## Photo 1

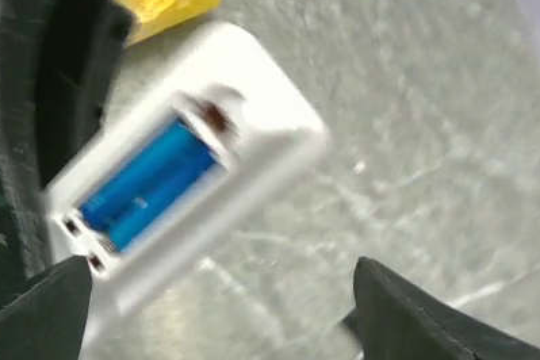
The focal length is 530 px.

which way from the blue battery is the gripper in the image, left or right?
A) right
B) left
A
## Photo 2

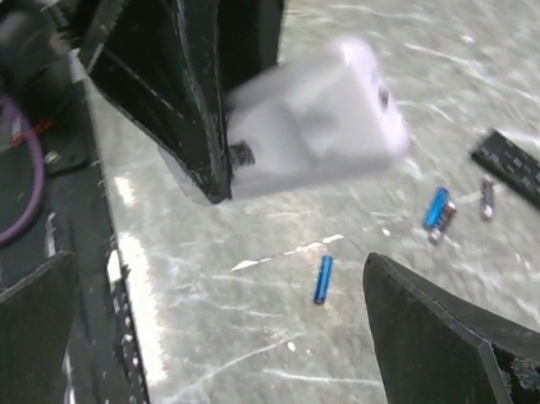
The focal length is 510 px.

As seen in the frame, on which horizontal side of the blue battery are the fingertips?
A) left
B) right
A
